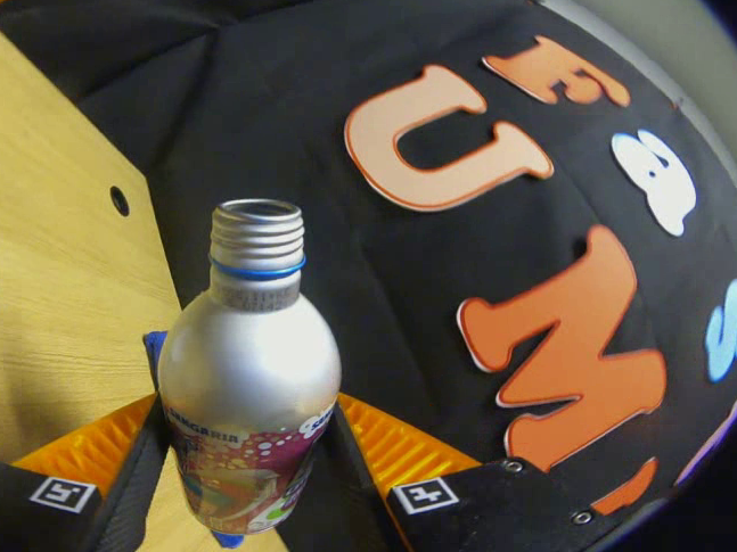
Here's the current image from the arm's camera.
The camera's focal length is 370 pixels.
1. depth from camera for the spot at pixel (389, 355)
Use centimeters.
46.1
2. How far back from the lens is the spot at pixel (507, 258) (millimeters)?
470
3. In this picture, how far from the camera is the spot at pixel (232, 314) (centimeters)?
9.6
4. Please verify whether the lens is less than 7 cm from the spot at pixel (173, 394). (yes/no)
No
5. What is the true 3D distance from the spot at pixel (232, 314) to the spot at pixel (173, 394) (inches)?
1.4
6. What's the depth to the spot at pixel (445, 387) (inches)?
17.3
